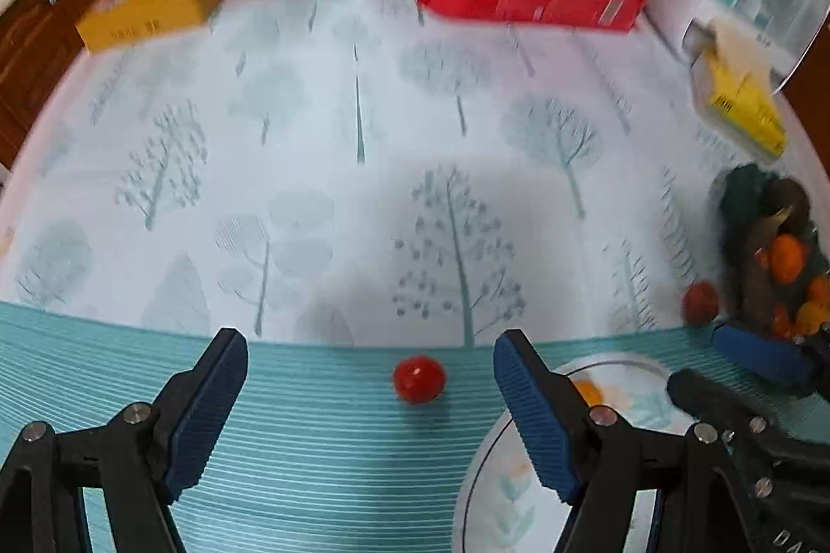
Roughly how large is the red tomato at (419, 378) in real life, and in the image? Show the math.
Physical span ≈ 2.8 cm
Opposite edges: (392, 383), (445, 375)
Span in the image = sqrt((445 - 392)^2 + (383 - 375)^2) = 54 px
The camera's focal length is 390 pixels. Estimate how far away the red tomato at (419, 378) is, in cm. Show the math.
Depth = focal length * physical span / span in the image = 390 * 2.8 / 54 = 20.2 cm
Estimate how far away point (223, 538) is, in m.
0.166
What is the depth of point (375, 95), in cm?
30.9
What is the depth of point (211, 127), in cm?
30.0
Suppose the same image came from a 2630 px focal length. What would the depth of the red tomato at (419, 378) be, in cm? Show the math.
Depth = focal length * physical span / span in the image = 2630 * 2.8 / 54 = 136.4 cm
